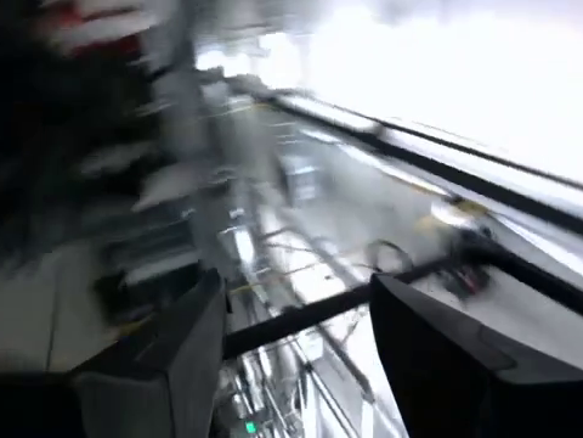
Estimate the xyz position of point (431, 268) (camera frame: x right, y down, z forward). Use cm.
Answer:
(34.4, 12.2, 100.0)

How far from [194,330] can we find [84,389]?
0.119ft

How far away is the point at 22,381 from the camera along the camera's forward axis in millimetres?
33

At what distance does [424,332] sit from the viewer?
0.253 ft

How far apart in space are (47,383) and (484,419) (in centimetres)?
6.0

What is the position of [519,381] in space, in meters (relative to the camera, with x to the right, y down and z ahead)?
(0.031, 0.022, 0.056)

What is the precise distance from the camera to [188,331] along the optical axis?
0.069 metres

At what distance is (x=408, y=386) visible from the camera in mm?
84

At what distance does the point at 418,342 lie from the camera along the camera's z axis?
7.9 centimetres

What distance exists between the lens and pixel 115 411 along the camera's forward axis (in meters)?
0.041

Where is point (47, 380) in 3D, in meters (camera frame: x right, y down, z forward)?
(-0.022, 0.015, 0.033)

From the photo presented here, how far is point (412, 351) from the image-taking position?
0.082 m

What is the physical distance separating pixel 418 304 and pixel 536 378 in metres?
0.029

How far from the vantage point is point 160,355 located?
0.199 ft

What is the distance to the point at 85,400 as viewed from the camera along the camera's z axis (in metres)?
0.035
